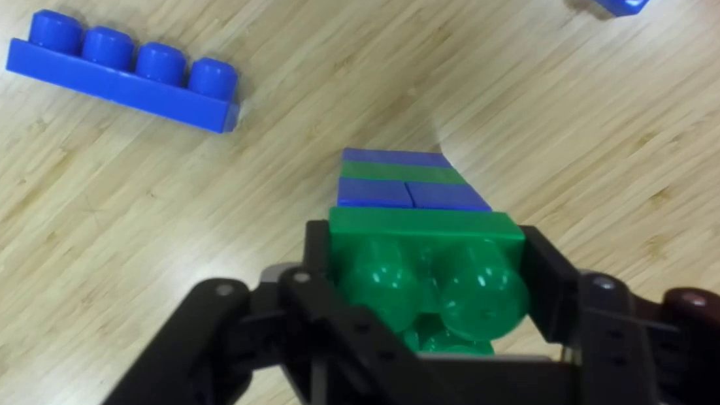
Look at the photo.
Input: is the spot at pixel (x=29, y=280) behind the spot at pixel (x=181, y=7) depth-wise
Write 1 for yes and 0 for no.
Output: 1
Input: How far back from the lens is the spot at pixel (x=59, y=32) (inches)?
Output: The estimated depth of the spot at pixel (x=59, y=32) from the camera is 10.4 inches.
Input: Compare the spot at pixel (x=204, y=100) with the spot at pixel (x=101, y=204): which one is closer to the camera?
Output: Comparing the spot at pixel (x=204, y=100) with the spot at pixel (x=101, y=204), the nearer to the camera is the spot at pixel (x=204, y=100).
Input: What's the range from the camera to the spot at pixel (x=305, y=15) (inches)?
Output: The camera's distance to the spot at pixel (x=305, y=15) comes out to 11.1 inches.
